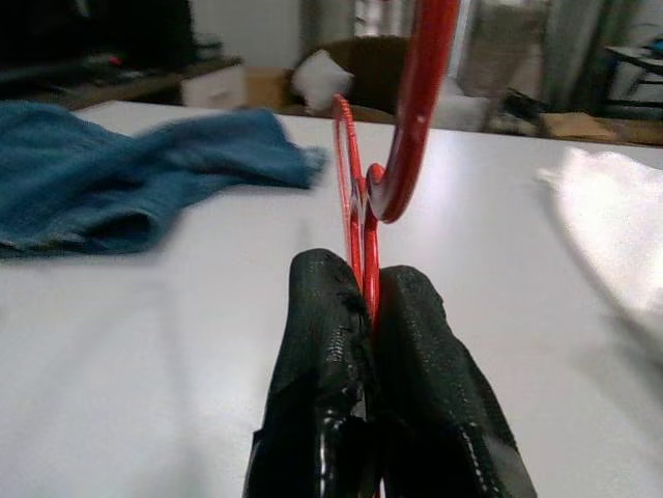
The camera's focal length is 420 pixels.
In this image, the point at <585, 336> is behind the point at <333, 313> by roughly one hundred ninety-three millimetres.
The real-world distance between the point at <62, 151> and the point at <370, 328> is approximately four hundred sixty-six millimetres.
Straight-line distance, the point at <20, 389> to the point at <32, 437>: thirty-three millimetres.
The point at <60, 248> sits three hundred twenty-one millimetres from the camera.
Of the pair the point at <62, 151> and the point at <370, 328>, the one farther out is the point at <62, 151>.
